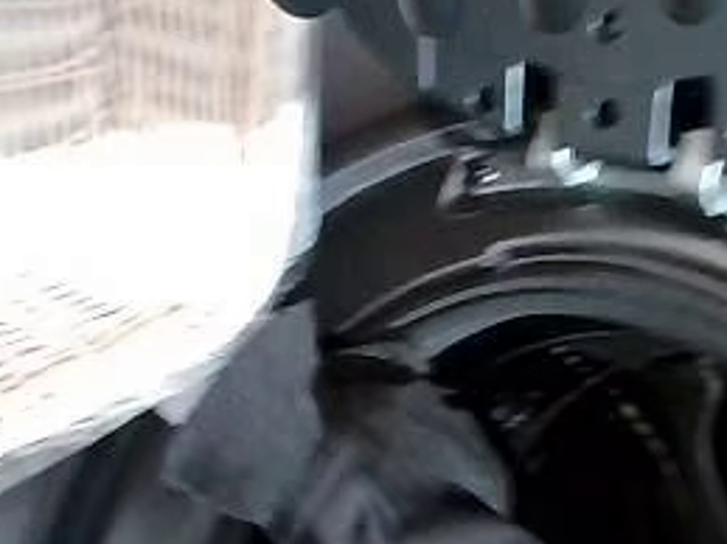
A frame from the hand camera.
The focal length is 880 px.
How far are the surface at x=436, y=522 and the surface at x=422, y=298 from each other? In cm, please.

Around 10.1 centimetres

How far are the surface at x=411, y=357 and the surface at x=425, y=102 from each other? In cm, please.

Around 11.9 centimetres

How far are the surface at x=363, y=329 and the surface at x=352, y=483 from each other? In cm, please.

Around 6.8 centimetres

Given the surface at x=113, y=178 and the surface at x=411, y=357, return the one farther from the camera.

The surface at x=411, y=357

Compute the depth of the surface at x=425, y=102 in camera coordinates. In cm, please.

Around 40.9 centimetres

From this vantage point, how far off is the surface at x=352, y=483? In cm, please.

Around 37.9 centimetres

Is the surface at x=422, y=298 more than 96 centimetres from where the picture was taken?

No

